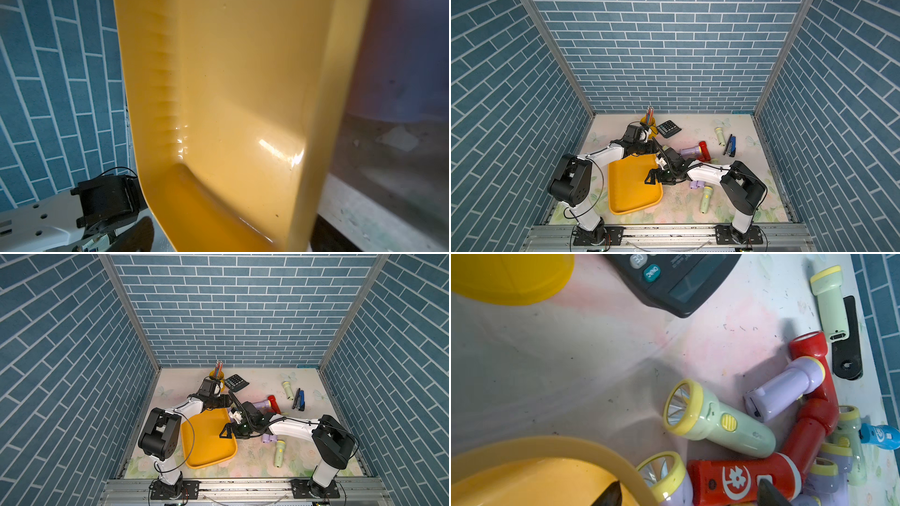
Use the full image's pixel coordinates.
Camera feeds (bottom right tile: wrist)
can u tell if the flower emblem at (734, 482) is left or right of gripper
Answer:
Right
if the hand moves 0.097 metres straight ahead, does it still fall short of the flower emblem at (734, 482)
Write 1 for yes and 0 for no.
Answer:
0
